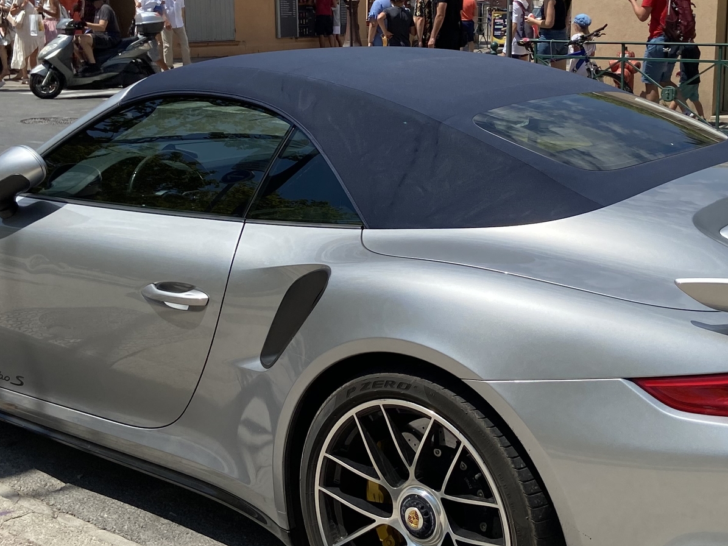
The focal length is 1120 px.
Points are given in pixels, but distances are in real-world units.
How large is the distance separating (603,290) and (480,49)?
25571 millimetres

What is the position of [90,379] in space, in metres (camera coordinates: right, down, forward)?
(-0.82, 0.32, 3.46)

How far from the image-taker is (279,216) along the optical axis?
9.98 feet

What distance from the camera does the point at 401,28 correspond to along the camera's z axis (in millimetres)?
16535

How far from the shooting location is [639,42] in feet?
43.6

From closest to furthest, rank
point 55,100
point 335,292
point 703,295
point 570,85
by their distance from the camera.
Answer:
point 703,295, point 335,292, point 570,85, point 55,100

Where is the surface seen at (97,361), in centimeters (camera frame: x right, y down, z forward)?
(-79, 26, 342)

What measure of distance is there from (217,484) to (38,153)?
1300 mm

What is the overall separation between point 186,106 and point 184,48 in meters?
20.2

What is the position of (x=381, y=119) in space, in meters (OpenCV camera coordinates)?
(0.05, -0.42, 3.03)

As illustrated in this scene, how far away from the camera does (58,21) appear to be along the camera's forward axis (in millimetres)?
19332

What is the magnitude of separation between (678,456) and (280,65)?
176 cm

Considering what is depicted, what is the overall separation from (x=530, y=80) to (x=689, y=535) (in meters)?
1.65

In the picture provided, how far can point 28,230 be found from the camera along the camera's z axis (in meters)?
3.60

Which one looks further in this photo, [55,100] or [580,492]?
[55,100]

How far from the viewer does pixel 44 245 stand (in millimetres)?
3533

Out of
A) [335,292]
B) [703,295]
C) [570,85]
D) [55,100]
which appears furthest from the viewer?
[55,100]

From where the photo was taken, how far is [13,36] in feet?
67.5

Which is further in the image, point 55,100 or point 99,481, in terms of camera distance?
point 55,100

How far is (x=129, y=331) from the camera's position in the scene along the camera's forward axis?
329 cm

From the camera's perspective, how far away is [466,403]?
252 cm

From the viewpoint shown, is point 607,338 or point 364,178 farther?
point 364,178

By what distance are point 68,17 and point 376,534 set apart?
18266 millimetres
